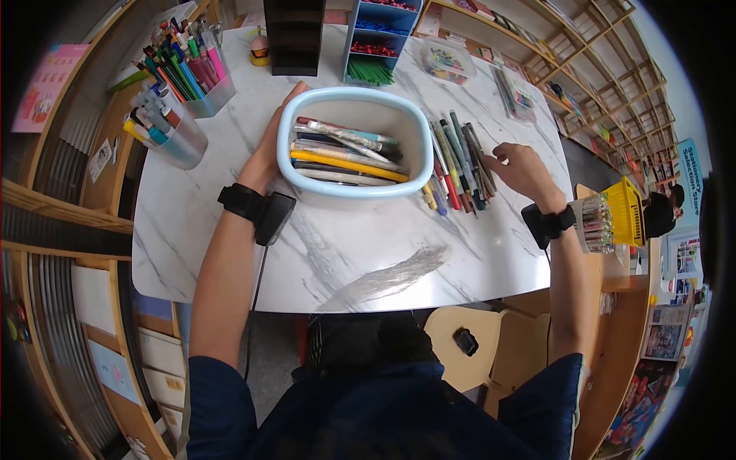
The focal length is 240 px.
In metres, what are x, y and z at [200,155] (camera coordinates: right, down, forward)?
(-0.247, -0.119, 0.292)

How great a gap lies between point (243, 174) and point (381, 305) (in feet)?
0.85

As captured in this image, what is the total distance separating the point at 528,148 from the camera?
278 millimetres

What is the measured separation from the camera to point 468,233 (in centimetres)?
36.9

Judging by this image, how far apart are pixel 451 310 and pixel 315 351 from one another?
426 mm

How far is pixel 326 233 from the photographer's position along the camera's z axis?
0.33 meters

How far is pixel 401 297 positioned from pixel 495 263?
190 millimetres

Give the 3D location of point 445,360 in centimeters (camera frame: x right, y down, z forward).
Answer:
(26.7, 39.8, 62.3)

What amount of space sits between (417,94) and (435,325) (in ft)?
1.99

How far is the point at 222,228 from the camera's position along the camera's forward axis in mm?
248

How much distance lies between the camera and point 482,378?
64.4cm

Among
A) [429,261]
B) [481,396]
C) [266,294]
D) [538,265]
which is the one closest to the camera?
[266,294]

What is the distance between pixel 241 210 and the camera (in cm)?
25.6

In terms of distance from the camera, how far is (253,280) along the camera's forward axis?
289 mm

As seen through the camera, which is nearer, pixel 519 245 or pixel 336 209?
pixel 336 209

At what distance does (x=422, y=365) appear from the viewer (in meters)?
0.40

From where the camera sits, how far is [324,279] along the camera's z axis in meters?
0.32

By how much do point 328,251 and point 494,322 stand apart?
0.67 metres

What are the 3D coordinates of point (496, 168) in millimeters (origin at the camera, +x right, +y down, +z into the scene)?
(222, -103, 327)

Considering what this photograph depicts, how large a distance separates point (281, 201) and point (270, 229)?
0.121 ft

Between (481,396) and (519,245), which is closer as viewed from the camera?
(519,245)

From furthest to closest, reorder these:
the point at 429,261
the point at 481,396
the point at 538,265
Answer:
the point at 481,396 → the point at 538,265 → the point at 429,261
